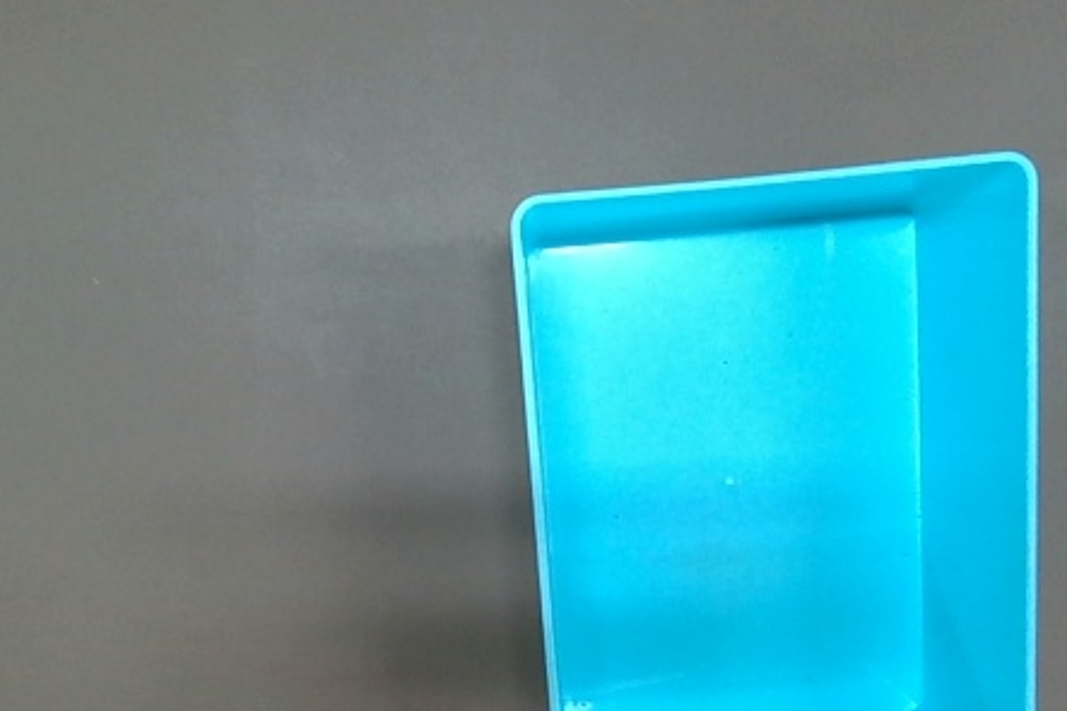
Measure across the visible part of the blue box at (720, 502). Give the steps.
True span ≈ 25.6 cm
Edges: (536, 517), (1033, 477)
Span in pixels = √((1033 − 536)² + (517 − 477)²) = 499 px
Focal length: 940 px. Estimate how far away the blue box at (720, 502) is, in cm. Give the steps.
Depth = focal length × true span / span in pixels = 940 × 25.6 / 499 = 48.2 cm
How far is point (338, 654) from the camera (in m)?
0.563
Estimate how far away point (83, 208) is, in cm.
52.5
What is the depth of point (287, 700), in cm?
56.8
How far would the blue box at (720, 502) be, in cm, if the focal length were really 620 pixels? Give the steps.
Depth = focal length × true span / span in pixels = 620 × 25.6 / 499 = 31.8 cm
